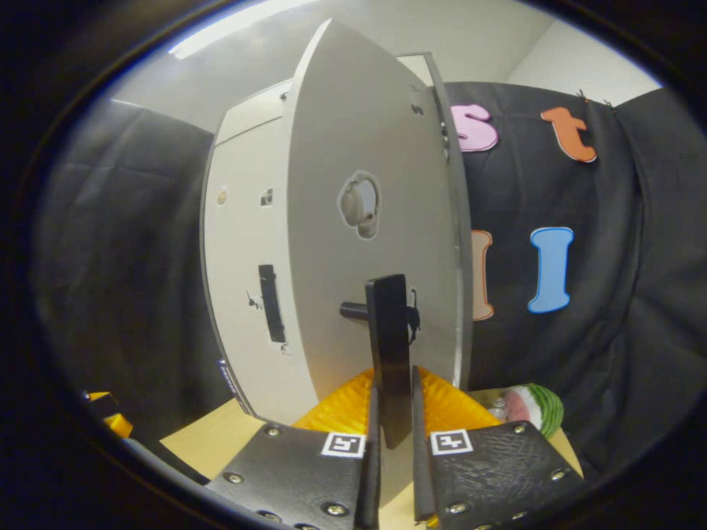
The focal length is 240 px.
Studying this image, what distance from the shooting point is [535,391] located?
450 mm

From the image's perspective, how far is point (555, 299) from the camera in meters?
0.545

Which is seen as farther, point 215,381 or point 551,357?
point 215,381

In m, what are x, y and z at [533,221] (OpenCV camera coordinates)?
(0.527, -0.156, 0.542)

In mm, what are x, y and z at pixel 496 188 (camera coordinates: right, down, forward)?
(411, -264, 573)

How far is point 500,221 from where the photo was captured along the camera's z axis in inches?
23.04

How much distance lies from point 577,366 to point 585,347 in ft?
0.357

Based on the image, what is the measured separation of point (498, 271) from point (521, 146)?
47.8 cm

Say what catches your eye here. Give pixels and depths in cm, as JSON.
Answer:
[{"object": "watermelon slice", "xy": [533, 408], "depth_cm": 38.4}]

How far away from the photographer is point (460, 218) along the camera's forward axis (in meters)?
0.281

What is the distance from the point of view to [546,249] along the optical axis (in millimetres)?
537

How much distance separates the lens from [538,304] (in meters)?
0.574

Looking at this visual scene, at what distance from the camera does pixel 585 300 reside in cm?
49.1

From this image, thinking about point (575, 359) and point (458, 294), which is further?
point (575, 359)

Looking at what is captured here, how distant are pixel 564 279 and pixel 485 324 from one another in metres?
0.321

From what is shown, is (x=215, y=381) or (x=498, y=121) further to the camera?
(x=215, y=381)

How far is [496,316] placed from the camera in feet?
2.102

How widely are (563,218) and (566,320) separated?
1.308ft
